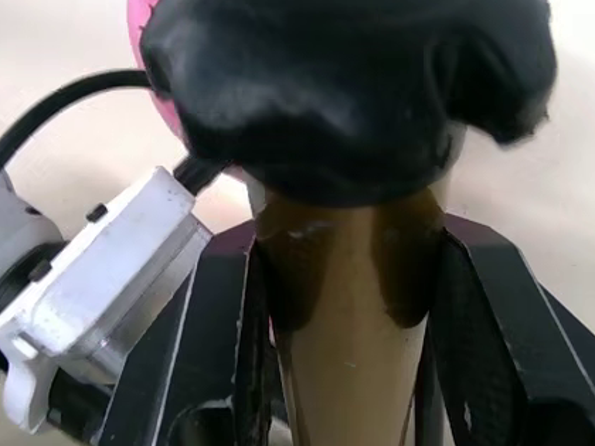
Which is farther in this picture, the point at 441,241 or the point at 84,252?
the point at 84,252

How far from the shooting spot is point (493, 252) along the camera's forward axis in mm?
73

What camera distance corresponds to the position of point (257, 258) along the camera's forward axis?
79 mm

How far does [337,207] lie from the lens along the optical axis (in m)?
0.068

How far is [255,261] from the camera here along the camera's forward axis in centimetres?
7.9

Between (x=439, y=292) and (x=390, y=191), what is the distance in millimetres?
24

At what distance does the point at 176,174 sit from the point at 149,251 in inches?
1.35

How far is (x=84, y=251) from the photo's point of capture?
12.3 cm

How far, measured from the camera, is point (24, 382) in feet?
0.478

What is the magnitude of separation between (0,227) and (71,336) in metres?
0.080

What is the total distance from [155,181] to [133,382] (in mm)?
75

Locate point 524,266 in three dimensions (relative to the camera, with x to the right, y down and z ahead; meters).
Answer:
(0.029, 0.006, 0.071)

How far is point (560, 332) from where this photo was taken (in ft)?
0.212

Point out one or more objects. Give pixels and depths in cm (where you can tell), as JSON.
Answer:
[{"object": "brass tube", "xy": [347, 332], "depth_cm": 8.4}, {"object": "black knob", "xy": [350, 50]}]

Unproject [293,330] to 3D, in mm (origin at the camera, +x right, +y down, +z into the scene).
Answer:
(-1, 17, 86)

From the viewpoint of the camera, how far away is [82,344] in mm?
120

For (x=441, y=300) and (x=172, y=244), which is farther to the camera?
(x=172, y=244)

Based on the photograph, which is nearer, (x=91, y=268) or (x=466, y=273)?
(x=466, y=273)
